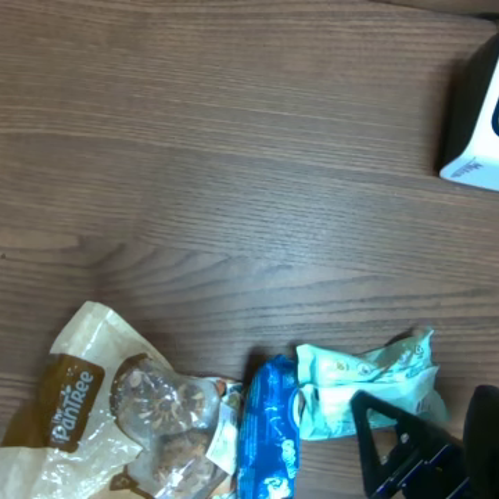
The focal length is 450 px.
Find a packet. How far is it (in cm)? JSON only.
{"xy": [392, 372], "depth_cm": 35.8}
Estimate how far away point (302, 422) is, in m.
0.361
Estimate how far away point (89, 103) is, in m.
0.401
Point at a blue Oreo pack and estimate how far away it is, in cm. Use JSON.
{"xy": [269, 429], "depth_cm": 34.9}
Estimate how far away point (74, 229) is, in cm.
39.4
